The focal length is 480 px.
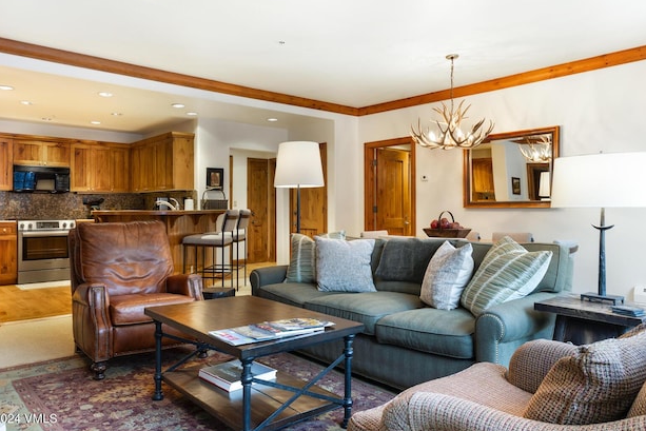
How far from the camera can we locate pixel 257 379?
2081 mm

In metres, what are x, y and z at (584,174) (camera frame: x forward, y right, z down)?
(2.47, 1.35, -0.21)

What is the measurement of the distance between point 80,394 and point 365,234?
279 cm

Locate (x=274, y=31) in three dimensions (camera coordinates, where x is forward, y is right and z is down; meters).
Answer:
(4.04, -0.41, -1.57)

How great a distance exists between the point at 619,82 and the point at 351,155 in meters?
3.59

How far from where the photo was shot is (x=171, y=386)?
256 cm

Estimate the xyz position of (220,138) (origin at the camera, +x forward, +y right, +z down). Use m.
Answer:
(7.34, -1.58, -1.19)

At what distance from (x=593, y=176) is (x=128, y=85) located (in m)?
4.49

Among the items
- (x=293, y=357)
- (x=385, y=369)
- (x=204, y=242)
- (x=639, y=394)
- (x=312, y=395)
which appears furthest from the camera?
(x=204, y=242)

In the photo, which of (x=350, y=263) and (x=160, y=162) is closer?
(x=350, y=263)

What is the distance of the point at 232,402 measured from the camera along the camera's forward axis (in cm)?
228

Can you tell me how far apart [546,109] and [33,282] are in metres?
7.14

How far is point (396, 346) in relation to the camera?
275 cm

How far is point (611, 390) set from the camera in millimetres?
1036

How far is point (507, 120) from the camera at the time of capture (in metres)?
5.46

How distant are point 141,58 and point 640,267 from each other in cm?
522

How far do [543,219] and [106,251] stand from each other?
4305mm

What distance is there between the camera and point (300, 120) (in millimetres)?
7066

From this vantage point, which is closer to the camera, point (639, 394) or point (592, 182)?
point (639, 394)

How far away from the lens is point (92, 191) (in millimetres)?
8100

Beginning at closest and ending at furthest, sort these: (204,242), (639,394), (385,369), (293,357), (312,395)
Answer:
(639,394) < (312,395) < (385,369) < (293,357) < (204,242)

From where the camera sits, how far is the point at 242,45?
4409mm

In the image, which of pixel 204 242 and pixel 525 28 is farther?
pixel 204 242
